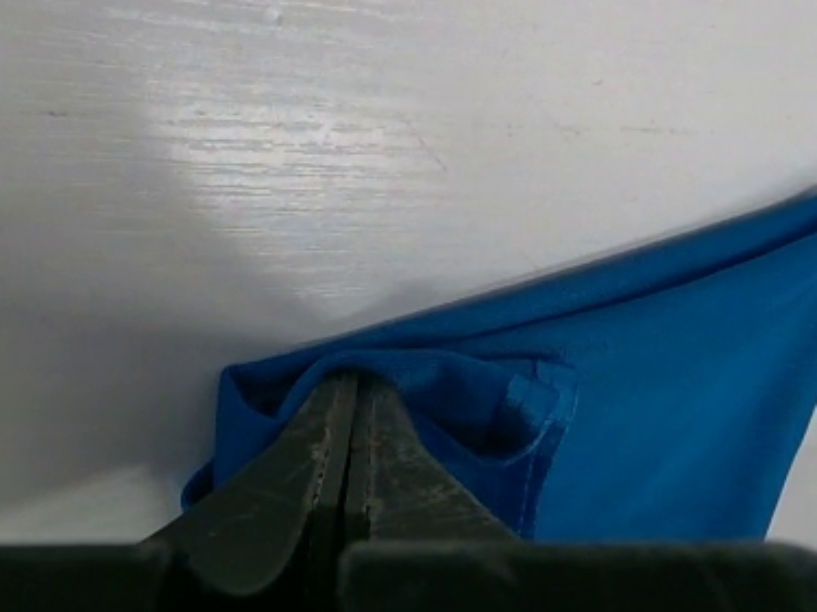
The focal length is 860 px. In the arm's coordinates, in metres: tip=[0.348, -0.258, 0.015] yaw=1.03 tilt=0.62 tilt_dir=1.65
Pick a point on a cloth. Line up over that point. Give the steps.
Cloth: pixel (626, 395)
Spot straight below the gripper: (344, 374)
Error right in the picture: about 0.071 m
Error up in the picture: about -0.031 m
Picture right, in the arm's axes = (cos(yaw), sin(yaw)) = (cos(1.03), sin(1.03)) = (0.515, 0.857)
Picture up, in the arm's axes = (-sin(yaw), cos(yaw)) = (-0.857, 0.515)
Move = error right * picture right + error up * picture up = 0.071 * (0.515, 0.857) + (-0.031) * (-0.857, 0.515) = (0.063, 0.045) m
Goal = tip + move = (0.348, -0.258) + (0.063, 0.045) = (0.411, -0.213) m
Distance to move = sqrt(0.063^2 + 0.045^2) = 0.077 m
Lined up to begin with (within 0.02 m)? 0.077 >= 0.02, so no
